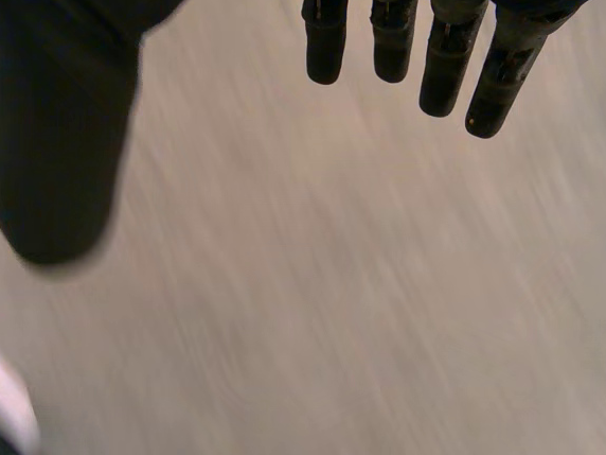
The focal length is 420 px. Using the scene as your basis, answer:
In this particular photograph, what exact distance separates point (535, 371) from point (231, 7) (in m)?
0.798

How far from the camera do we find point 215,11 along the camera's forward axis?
550mm

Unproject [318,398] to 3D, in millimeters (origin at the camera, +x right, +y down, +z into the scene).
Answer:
(25, 280, 679)

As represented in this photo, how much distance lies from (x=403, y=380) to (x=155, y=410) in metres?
0.403

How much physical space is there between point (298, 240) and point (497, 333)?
0.404 metres

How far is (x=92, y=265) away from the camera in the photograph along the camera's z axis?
0.573 m

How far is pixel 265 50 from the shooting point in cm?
57.2

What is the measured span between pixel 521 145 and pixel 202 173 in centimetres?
51.1

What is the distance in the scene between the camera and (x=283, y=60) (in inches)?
22.82

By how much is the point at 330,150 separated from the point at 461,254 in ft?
0.925

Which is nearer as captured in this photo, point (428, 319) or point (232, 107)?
point (232, 107)

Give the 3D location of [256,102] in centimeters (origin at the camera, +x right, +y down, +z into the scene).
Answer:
(-6.4, -17.3, 58.1)

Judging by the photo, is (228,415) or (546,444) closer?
(228,415)

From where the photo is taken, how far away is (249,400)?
0.655 meters

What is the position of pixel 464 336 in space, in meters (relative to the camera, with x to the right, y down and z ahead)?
(0.281, 0.190, 0.717)

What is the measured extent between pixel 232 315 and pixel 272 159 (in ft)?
0.782

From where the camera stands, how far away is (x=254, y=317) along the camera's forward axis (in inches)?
24.94

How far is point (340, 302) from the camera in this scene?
658 mm

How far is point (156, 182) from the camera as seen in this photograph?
572 mm

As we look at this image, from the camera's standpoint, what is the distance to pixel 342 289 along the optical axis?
2.149 feet

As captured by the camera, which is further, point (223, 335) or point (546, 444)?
point (546, 444)
